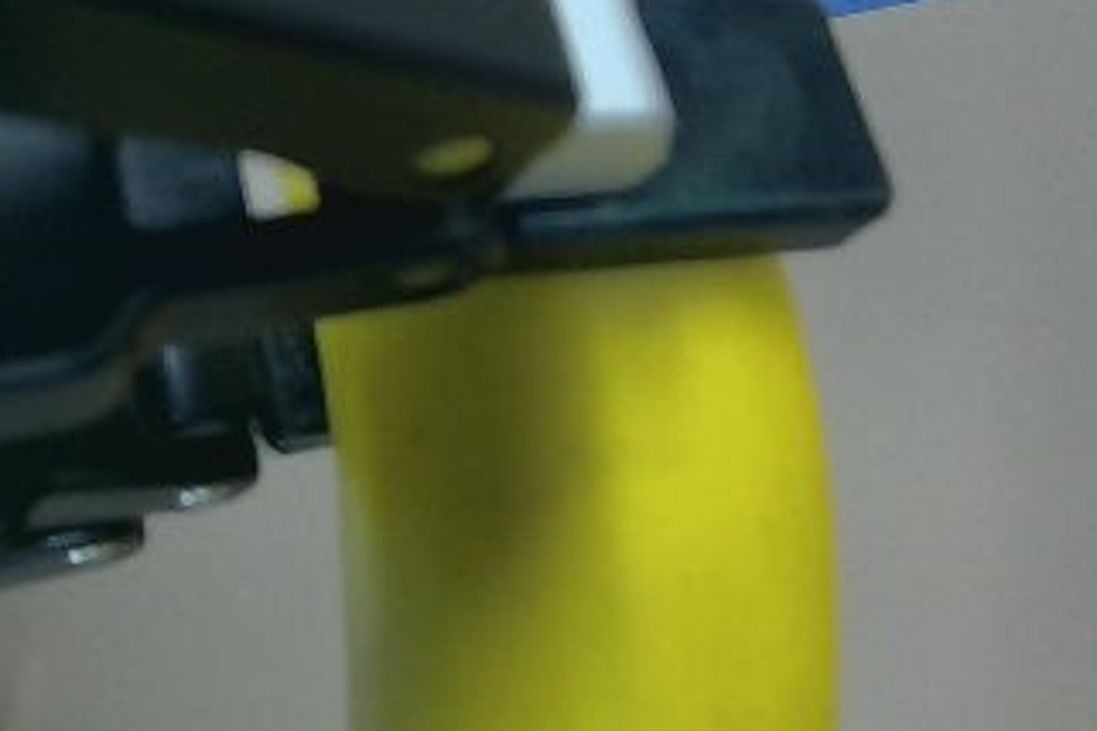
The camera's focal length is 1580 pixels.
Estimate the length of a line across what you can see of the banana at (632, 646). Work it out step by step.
Real size ≈ 4.5 cm
Edge pixels: (351, 654), (832, 641)
Size in pixels = √((832 − 351)² + (654 − 641)²) = 481 px
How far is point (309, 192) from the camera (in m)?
0.133
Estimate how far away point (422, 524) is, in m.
0.145
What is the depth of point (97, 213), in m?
0.119
